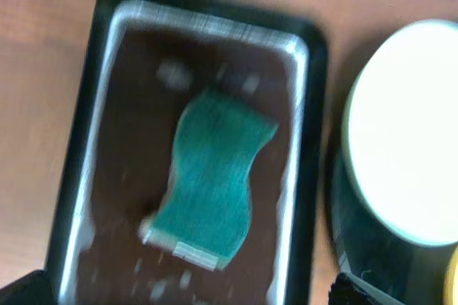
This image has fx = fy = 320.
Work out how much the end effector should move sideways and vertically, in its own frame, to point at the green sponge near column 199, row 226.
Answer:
7 mm right, 80 mm down
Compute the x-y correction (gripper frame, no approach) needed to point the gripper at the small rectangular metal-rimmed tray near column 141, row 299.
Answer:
40 mm left, 128 mm down
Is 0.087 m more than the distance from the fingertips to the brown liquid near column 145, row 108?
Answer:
no
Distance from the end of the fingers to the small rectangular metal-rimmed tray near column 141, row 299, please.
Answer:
176 mm
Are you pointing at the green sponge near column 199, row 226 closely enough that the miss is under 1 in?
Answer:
no
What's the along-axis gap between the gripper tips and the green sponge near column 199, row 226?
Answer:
147 mm
